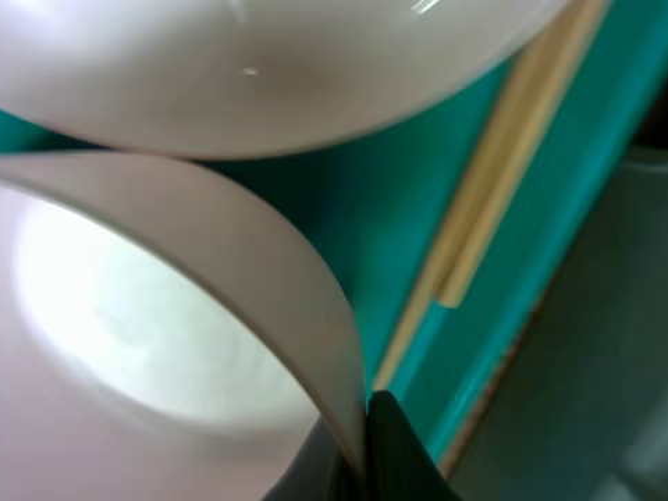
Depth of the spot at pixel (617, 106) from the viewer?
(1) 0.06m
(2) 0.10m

(2) 0.10m

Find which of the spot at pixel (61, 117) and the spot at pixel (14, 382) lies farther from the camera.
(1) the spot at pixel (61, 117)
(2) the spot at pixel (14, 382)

(2) the spot at pixel (14, 382)

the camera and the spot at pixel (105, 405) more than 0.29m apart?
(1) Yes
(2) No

(2) No

